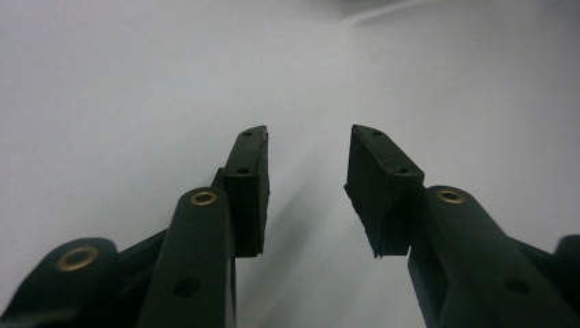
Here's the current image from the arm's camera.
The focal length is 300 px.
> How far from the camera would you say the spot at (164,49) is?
Maybe 16.8 centimeters.
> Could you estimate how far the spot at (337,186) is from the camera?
The spot at (337,186) sits about 13.9 centimeters away.
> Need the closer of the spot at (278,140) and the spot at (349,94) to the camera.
The spot at (278,140) is nearer the lens.
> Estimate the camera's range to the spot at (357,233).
The spot at (357,233) sits about 12.9 centimeters away.
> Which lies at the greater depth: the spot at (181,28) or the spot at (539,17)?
The spot at (539,17) is more distant.
